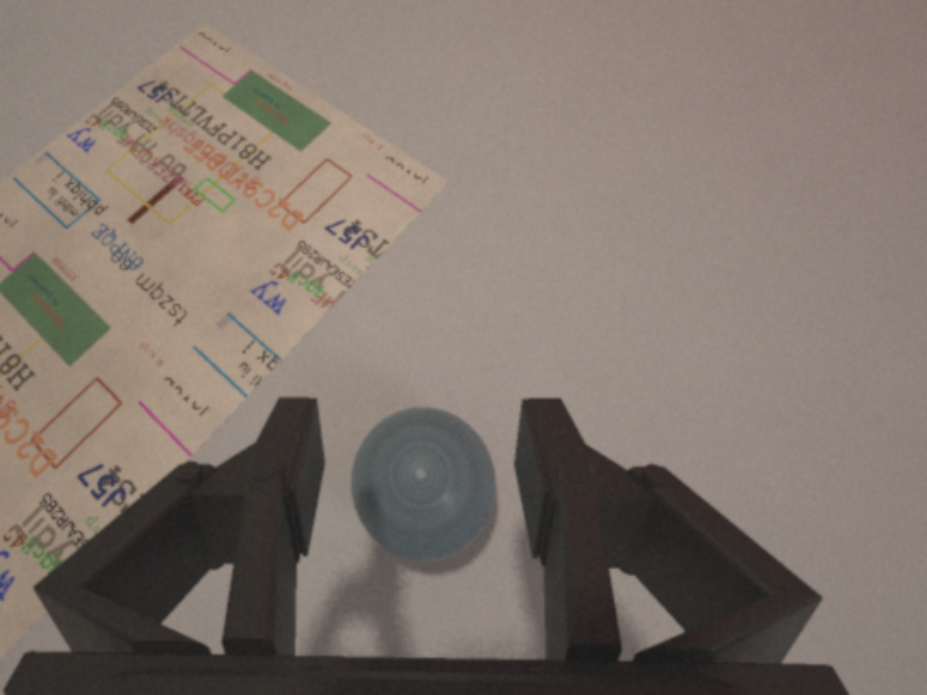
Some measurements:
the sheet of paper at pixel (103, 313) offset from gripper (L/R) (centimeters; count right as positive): -16.4
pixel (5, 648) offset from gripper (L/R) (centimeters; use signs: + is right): -16.8
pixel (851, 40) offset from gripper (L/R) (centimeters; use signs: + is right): 26.0
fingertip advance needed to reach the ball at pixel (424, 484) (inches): 1.1
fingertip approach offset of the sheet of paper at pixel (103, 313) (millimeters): 136
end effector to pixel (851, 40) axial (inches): 10.4
